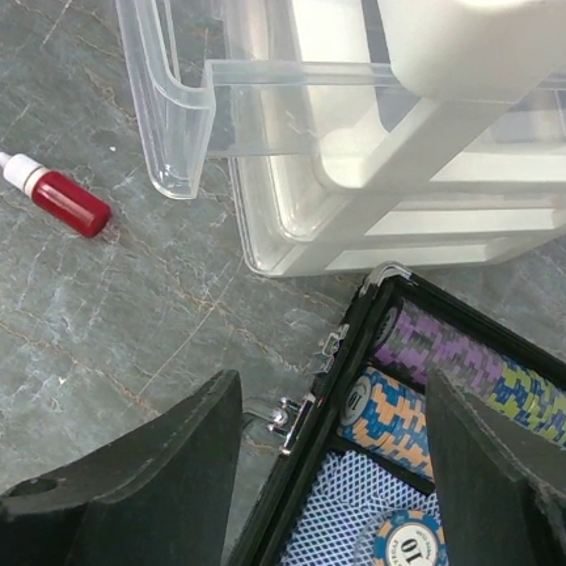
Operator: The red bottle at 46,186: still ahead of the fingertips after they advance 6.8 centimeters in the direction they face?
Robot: Yes
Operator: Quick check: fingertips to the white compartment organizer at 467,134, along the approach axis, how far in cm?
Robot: 6.6 centimeters more.
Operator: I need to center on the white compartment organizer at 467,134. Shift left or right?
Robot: Right, judging by the image.
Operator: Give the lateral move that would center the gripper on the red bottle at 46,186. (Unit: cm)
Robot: I'd say 14.5 centimeters left.
